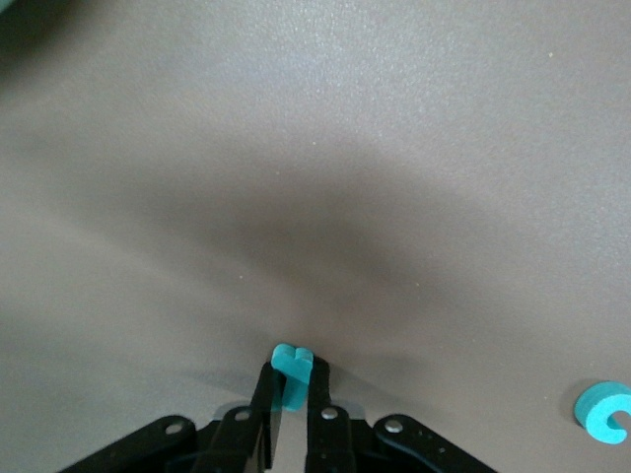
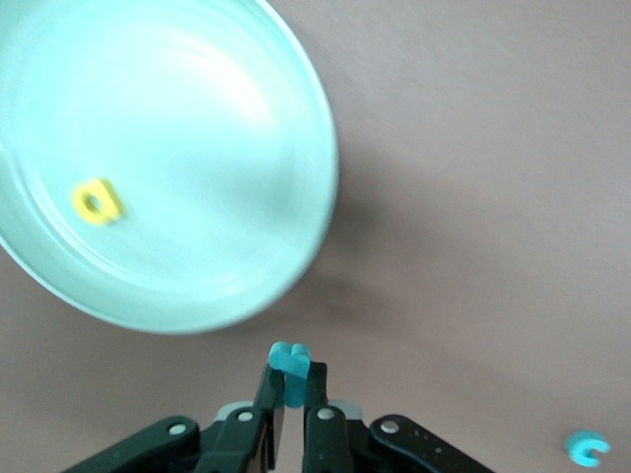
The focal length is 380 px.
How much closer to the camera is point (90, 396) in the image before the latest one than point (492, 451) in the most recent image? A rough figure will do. 116 millimetres
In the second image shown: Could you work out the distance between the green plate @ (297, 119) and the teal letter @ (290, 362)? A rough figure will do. 121 millimetres
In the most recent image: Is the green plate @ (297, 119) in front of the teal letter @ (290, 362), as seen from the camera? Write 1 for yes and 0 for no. 0
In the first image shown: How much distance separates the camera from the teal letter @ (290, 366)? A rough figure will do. 148 millimetres
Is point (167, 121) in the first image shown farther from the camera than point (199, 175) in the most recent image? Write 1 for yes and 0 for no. 0
